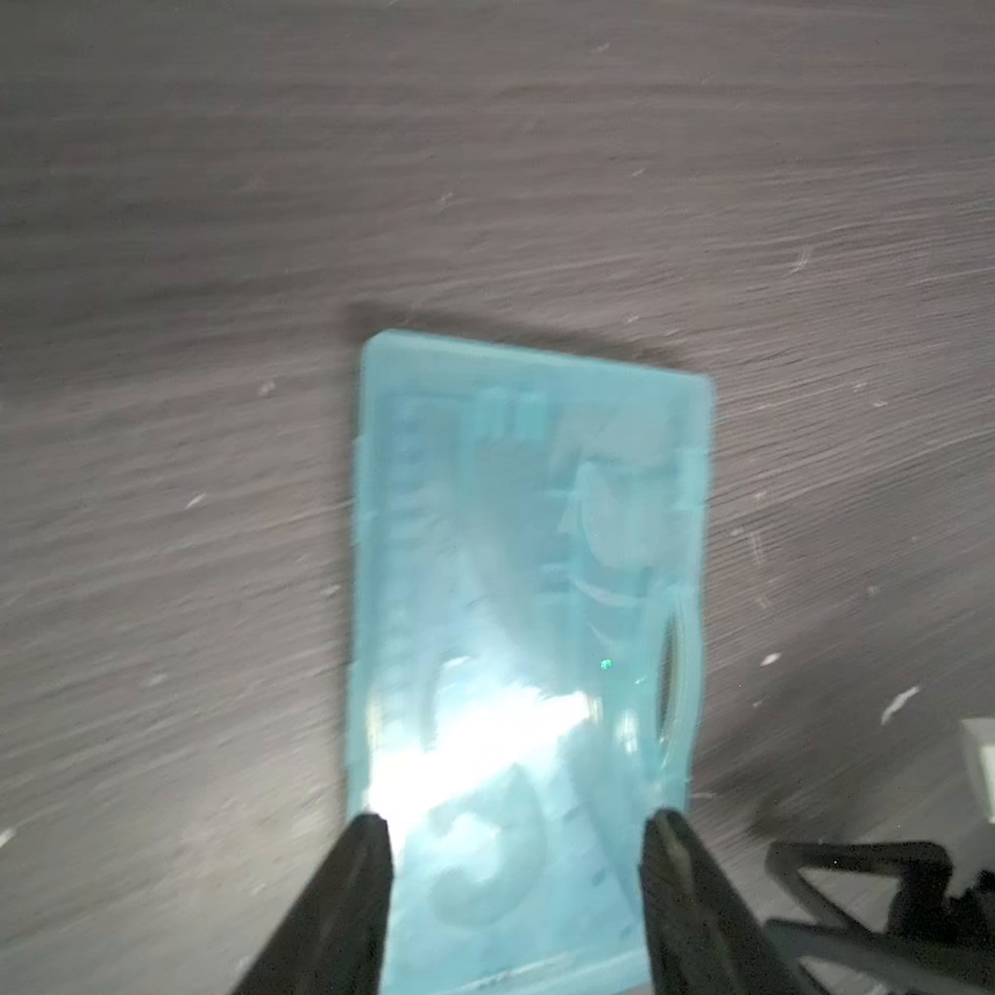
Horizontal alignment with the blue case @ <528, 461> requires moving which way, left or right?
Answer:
Right
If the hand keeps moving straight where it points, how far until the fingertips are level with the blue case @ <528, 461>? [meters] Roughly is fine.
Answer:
0.17 meters
